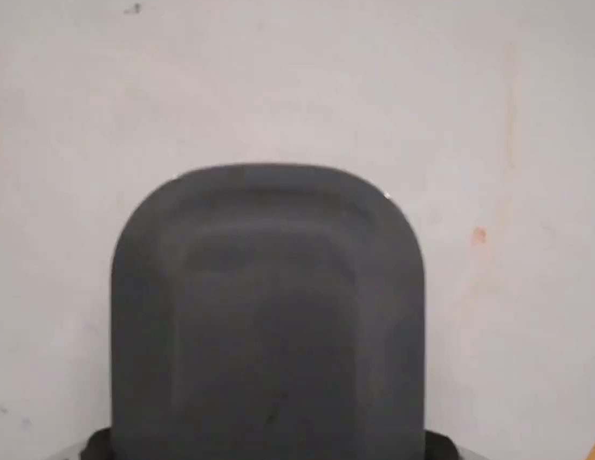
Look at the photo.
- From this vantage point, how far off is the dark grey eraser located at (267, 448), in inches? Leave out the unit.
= 3.5
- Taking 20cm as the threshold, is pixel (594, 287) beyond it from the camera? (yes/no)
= No
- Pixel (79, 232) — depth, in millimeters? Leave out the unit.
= 118
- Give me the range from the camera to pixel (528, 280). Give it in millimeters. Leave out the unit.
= 118
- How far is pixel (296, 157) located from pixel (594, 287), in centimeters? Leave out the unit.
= 7.5
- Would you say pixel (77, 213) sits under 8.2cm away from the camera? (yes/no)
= No
